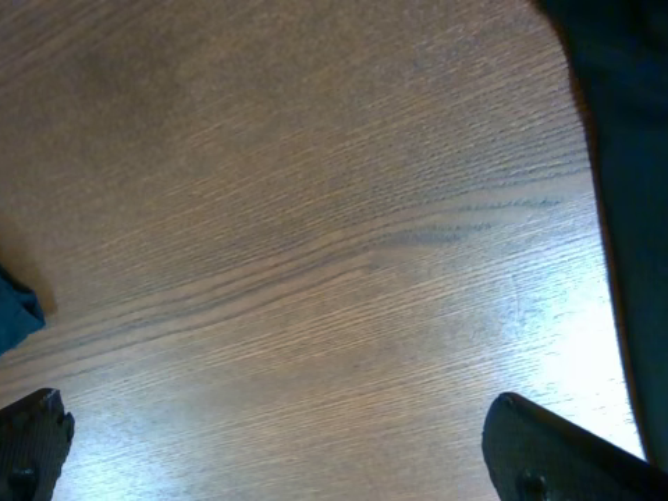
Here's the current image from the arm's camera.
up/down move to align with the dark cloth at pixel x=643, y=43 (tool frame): Up 7.1 centimetres.
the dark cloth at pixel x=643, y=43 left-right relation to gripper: Right.
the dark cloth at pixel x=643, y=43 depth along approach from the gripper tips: 14.5 centimetres.
